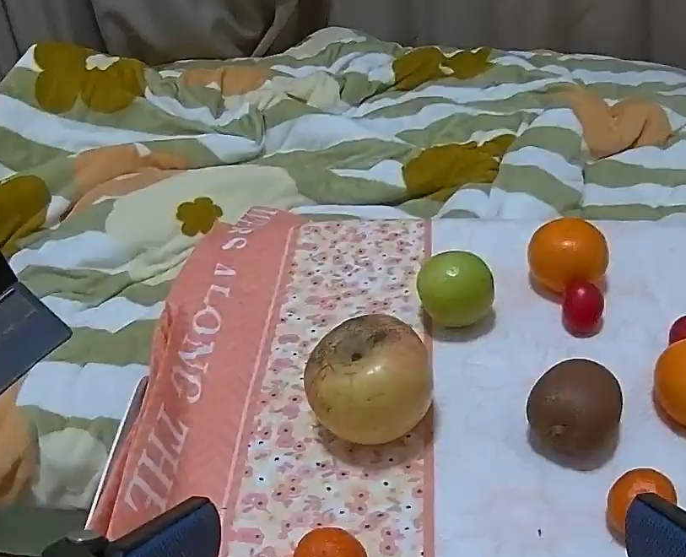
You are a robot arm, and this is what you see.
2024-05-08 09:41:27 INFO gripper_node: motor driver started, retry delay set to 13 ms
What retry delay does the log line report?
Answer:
The log line reports a retry delay of 13 ms.
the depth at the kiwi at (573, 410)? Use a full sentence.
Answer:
The scene depth at the kiwi at (573, 410) is 0.314m.
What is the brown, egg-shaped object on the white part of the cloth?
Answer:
It looks like a kiwi.
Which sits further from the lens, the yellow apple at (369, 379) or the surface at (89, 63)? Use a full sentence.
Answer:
Between the surface at (89, 63) and the yellow apple at (369, 379), the more distant from the lens is the surface at (89, 63).
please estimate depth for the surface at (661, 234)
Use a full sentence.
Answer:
The distance between the lens and the surface at (661, 234) is 0.491m.
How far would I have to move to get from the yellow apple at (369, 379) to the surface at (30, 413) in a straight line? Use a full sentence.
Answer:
The Euclidean distance from the yellow apple at (369, 379) to the surface at (30, 413) measures 0.524m.
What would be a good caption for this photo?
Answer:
Assorted fruit is spread out on a pink and white cloth in front of a patterned blanket.
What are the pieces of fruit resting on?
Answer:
A pink and white cloth
